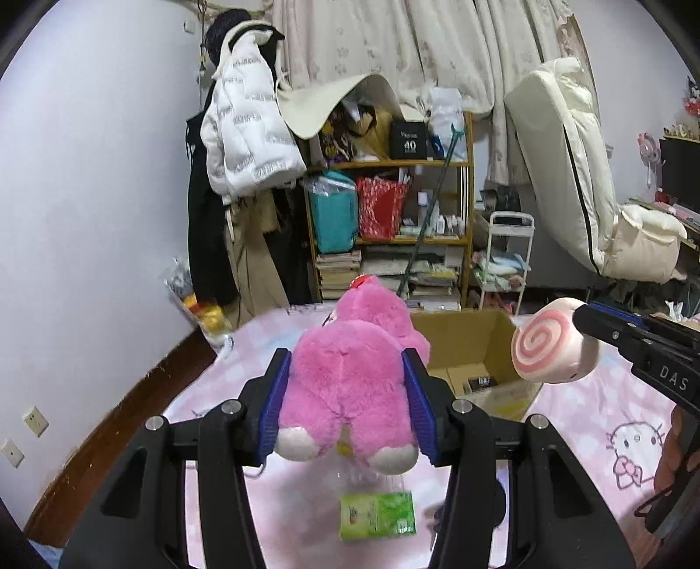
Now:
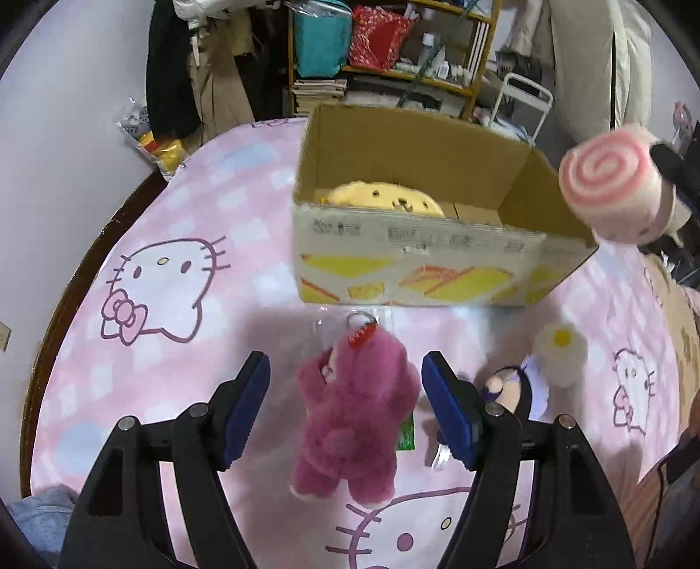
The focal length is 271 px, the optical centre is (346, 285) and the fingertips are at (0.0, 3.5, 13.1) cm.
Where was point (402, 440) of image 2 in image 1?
[405, 526]
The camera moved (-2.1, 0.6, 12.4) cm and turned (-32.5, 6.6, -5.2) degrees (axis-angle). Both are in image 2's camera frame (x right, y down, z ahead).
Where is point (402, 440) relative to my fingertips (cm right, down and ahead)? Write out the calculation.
Same point in image 1: (405, 526)
Lens distortion: too large to triangulate
Estimated depth ≈ 15.6 cm
Right of the camera ≈ 3.7 cm
Down from the camera ≈ 10.4 cm
From the fingertips = (right, down, depth) - fingertips = (3.7, 10.4, 15.6) - (0.0, 3.5, 13.1) = (3.7, 6.9, 2.5) cm
Would closing now pinch that exact spot? no
